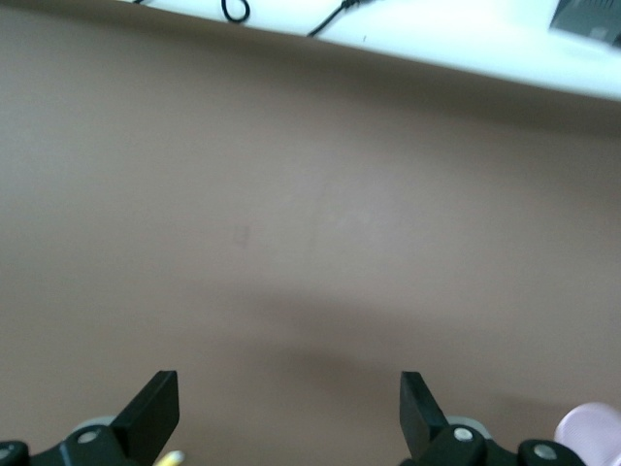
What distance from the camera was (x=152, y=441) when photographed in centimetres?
12.7

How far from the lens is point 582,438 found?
447 millimetres

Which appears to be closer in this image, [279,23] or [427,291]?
[427,291]

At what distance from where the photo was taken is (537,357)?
1.508ft

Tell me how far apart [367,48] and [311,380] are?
44.2 centimetres

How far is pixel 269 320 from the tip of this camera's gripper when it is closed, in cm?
33.5

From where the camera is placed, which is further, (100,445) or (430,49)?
(430,49)

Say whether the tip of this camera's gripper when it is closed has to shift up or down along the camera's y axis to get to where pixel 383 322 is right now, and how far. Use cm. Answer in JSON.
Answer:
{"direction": "down", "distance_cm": 4.7}

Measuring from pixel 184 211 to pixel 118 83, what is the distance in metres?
0.206

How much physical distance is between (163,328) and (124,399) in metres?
0.112

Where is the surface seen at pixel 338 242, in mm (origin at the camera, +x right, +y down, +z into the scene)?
(32, 6, 487)

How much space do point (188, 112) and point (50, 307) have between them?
33.4cm

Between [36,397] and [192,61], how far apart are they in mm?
514

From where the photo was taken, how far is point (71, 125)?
0.526 m

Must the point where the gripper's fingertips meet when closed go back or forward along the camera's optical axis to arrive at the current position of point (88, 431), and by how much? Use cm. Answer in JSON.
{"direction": "back", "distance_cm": 5.9}

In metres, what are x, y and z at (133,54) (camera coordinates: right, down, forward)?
(-0.252, -0.255, 0.521)

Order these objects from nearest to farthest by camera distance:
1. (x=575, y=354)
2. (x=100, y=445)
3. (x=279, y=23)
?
(x=100, y=445), (x=575, y=354), (x=279, y=23)

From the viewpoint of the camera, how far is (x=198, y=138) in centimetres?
50.8

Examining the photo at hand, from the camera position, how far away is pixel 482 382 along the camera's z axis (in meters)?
0.465

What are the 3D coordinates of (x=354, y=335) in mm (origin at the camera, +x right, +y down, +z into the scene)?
(53, 126, 481)

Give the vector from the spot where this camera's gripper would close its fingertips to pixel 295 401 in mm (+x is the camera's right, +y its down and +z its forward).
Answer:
(-13, 151, 322)

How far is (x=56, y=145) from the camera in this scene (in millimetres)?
528

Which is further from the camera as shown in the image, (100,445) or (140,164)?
(140,164)

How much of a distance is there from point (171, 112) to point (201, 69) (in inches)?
2.81

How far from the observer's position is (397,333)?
476mm

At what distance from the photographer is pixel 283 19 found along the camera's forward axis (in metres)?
0.505

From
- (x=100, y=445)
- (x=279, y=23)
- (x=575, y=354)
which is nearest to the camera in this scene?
(x=100, y=445)
